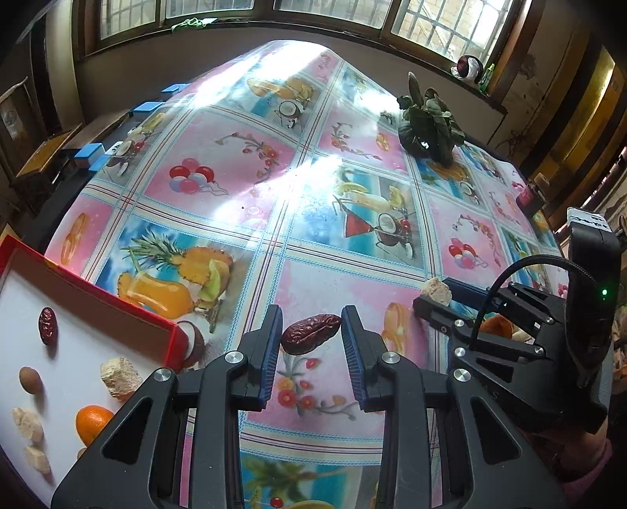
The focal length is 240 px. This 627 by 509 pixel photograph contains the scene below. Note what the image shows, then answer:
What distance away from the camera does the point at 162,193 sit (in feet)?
0.624

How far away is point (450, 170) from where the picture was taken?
1.111ft

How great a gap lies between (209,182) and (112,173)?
111 millimetres

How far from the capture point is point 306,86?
0.298 meters

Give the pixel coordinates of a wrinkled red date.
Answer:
[310,333]

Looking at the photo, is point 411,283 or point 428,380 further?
point 411,283

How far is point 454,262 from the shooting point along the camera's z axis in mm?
223

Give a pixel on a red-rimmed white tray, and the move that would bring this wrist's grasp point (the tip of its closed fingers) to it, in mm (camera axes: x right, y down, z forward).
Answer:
(117,301), offset (-125, -5, -13)

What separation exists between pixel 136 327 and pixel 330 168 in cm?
24.5

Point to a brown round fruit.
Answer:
[29, 380]

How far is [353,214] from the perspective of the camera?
23.0cm

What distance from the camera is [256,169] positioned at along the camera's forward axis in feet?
0.770

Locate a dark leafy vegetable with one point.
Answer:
(428, 125)

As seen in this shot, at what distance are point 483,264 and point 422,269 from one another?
4.04 inches

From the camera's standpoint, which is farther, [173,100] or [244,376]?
[173,100]

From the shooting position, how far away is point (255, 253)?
187mm

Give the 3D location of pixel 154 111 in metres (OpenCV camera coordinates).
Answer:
(-0.206, -0.190, 0.226)

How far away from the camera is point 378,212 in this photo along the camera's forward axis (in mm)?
238

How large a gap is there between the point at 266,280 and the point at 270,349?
0.308 feet

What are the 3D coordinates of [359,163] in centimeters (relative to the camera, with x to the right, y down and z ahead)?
(6.1, -11.5, 28.2)
